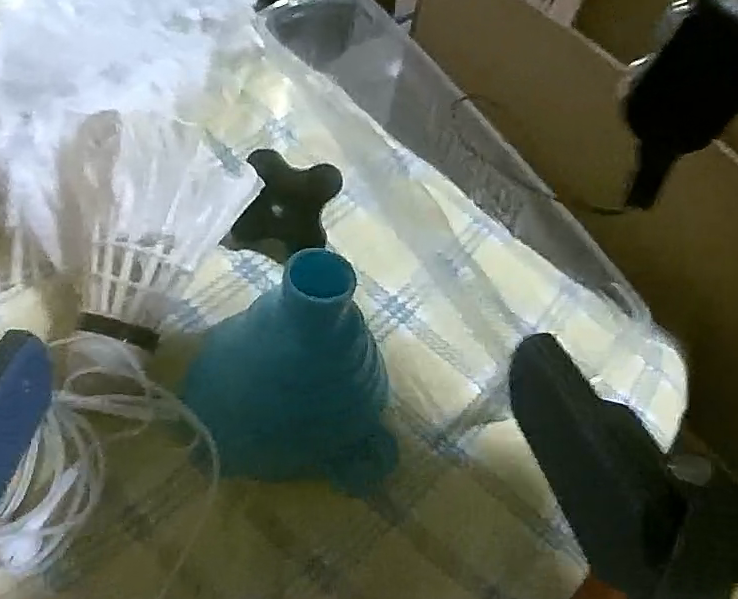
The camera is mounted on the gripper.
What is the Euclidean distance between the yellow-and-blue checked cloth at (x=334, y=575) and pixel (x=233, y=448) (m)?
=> ~0.049 metres.
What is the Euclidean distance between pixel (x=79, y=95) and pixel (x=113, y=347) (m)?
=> ~0.086 metres.
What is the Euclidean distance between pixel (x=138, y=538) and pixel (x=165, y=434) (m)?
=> ~0.035 metres.
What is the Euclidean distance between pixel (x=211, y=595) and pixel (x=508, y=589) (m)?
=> ~0.088 metres.
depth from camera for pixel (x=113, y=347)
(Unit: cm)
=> ~16.7 centimetres.
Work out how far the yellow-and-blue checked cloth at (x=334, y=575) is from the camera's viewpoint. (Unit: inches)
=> ~6.7 inches.
